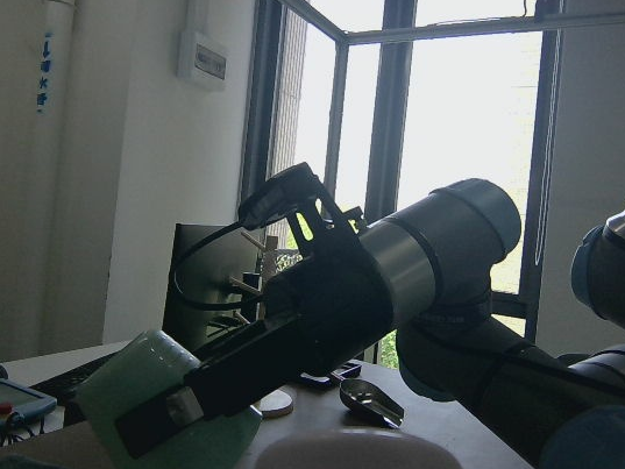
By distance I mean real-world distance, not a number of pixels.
Measured point to point, point [71, 220] and point [397, 393] are 1871 millimeters apart.
From the lens, point [582, 404] is about 367 millimeters away.
The z-distance from the camera to point [277, 379] is 311 millimeters.
When point [68, 197] and point [126, 397] are compared by camera distance, the farther is point [68, 197].
The camera sees point [397, 393] at a depth of 1258 millimeters.
The camera is separated from point [71, 220] by 2518 millimeters.
The estimated depth of point [127, 356] from the camera is 294 millimeters.
